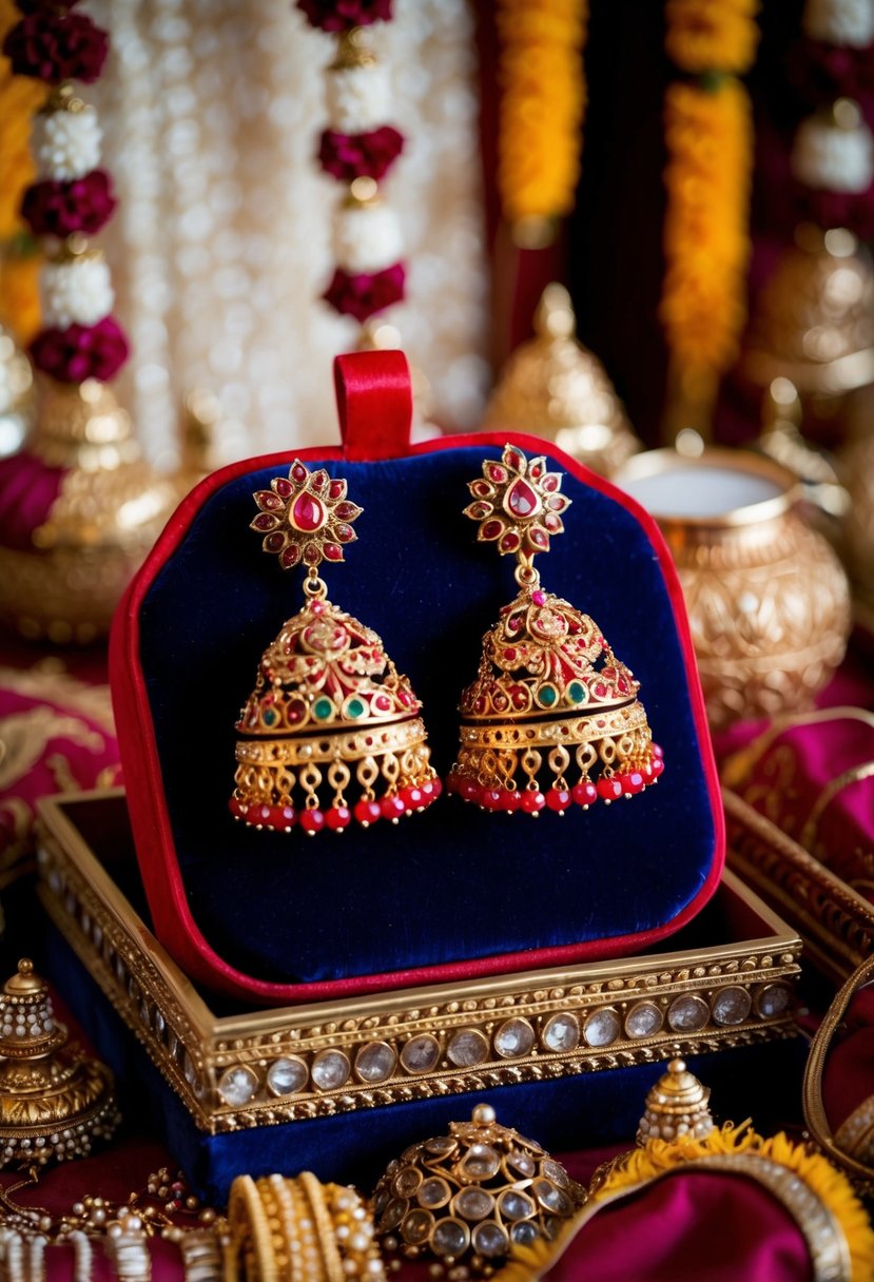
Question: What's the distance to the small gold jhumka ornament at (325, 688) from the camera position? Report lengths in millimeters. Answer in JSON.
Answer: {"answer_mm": 505}

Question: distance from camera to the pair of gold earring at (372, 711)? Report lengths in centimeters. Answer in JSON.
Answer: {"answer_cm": 50.6}

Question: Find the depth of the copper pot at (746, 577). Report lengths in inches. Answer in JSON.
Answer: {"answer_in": 25.7}

